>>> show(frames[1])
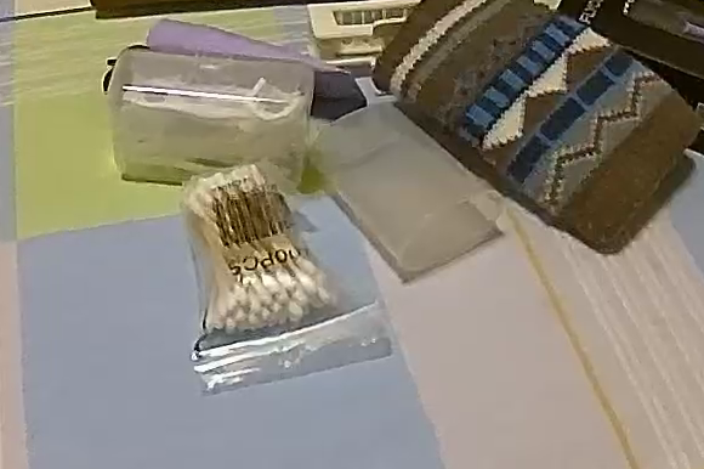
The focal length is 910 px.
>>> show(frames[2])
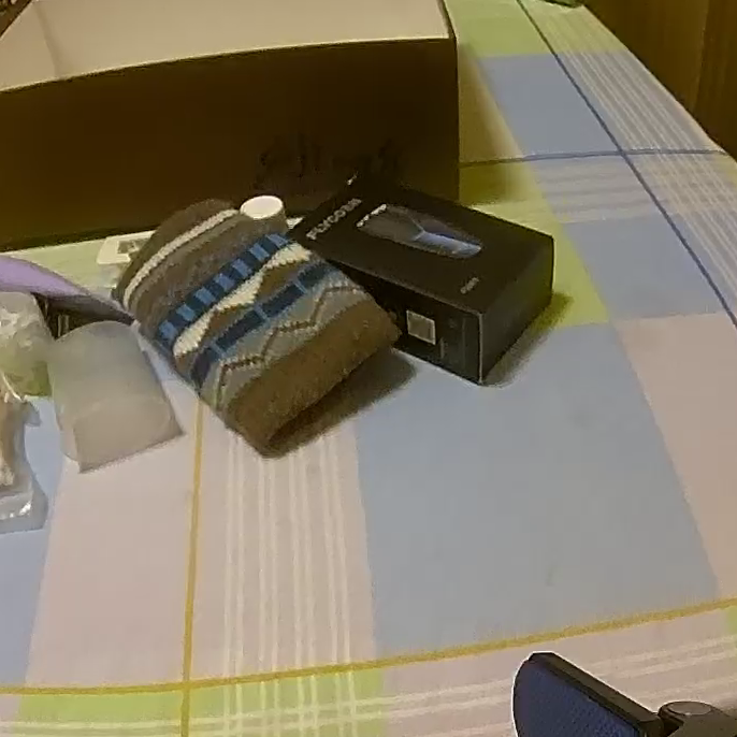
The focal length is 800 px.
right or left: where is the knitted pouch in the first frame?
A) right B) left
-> A) right
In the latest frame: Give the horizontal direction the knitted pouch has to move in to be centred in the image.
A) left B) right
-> B) right
